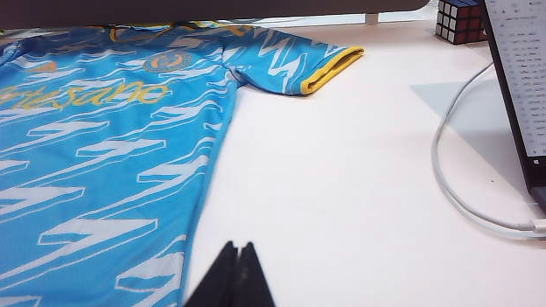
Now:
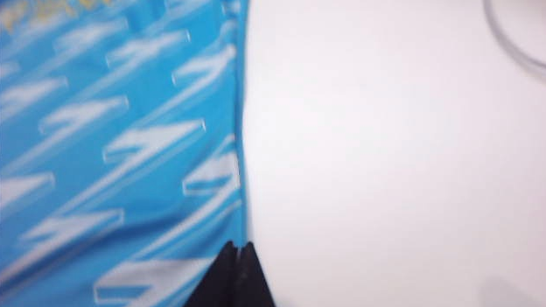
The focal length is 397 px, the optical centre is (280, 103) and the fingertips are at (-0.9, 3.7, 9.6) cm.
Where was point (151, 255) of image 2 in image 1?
out of view
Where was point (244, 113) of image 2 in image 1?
[201, 218]
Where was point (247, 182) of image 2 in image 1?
[186, 284]
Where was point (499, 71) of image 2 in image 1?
[442, 215]
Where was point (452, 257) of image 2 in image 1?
out of view
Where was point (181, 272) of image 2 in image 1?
out of view
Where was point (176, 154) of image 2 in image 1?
[117, 246]
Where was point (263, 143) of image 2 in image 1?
[214, 249]
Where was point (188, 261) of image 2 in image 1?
out of view
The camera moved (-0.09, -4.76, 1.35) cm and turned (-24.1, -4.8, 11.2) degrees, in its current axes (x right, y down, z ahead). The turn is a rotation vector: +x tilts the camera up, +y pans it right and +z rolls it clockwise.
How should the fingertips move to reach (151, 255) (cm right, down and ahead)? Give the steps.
Same point in image 1: out of view, so can't triangulate
Depth by eye ≈ 27.6 cm
Right of the camera = (x - centre x) × depth / focal length = (151 - 280) × 27.6 / 397 = -9.0 cm
Down from the camera = (y - centre y) × depth / focal length = (255 - 103) × 27.6 / 397 = 10.6 cm
From the fingertips = (right, down, depth) - fingertips = (-9.0, 10.6, 27.6) - (-0.9, 3.7, 9.6) = (-8.1, 6.9, 18.0) cm
Would closing now pinch that exact spot? no
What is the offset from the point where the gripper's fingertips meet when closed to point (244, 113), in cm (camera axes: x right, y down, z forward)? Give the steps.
Same point in image 1: (201, 218)
Lens distortion: small
Without the rotation = (201, 218) rotated by (24.1, 4.8, -11.2) degrees = (244, 58)
Shift in y = 58 - 113 = -55 px
Pixels from centre = 58 - 103 = -45 px
Depth = (focal length × move down - pixels from centre × move ahead) / shift = (397 × (-4.76) - (-45) × 1.35) / (-55) = (-1889.72 - (-60.75)) / (-55) = -1828.97 / (-55) = 33.3 cm
Right of the camera = (x - centre x) × depth / focal length = (244 - 280) × 33.3 / 397 = -3.0 cm
Down from the camera = (y - centre y) × depth / focal length = (113 - 103) × 33.3 / 397 = 0.8 cm
From the fingertips = (right, down, depth) - fingertips = (-3.0, 0.8, 33.3) - (-0.9, 3.7, 9.6) = (-2.1, -2.9, 23.7) cm
Would closing now pinch that exact spot? no
